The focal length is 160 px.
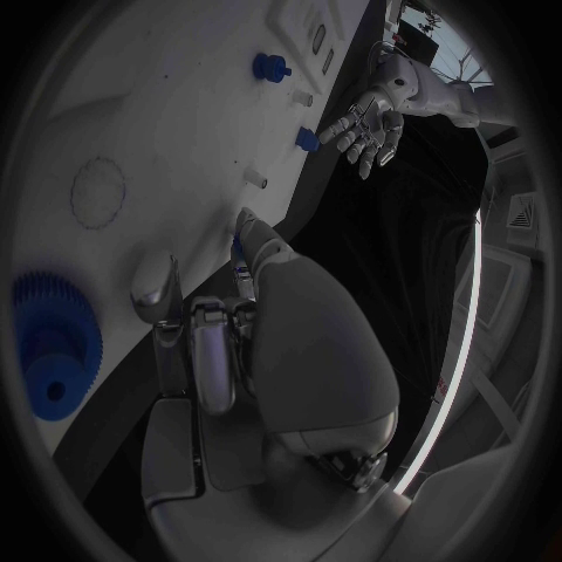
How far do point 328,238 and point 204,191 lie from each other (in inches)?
26.88

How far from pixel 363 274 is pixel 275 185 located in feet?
2.07

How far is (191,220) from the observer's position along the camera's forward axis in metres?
0.09

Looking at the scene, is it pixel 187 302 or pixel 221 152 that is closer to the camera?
pixel 221 152

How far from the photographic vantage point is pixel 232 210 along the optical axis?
127 mm

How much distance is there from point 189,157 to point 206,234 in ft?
0.17

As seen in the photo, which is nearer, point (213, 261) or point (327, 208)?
point (213, 261)

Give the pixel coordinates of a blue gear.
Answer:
(53, 345)

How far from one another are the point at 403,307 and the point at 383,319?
0.372ft

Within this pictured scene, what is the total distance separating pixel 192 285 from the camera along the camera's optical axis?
0.413 feet

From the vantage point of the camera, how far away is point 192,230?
96 mm

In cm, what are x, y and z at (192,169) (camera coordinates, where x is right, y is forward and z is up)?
(-4.6, 7.1, 4.9)

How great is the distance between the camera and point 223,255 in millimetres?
152

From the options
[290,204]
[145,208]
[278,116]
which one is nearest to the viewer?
[145,208]

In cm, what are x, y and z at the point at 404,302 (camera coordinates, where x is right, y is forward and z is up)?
(61.2, 60.5, -8.5)

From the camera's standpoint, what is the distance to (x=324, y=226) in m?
0.70

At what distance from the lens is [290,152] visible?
163 mm

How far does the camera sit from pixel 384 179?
619mm
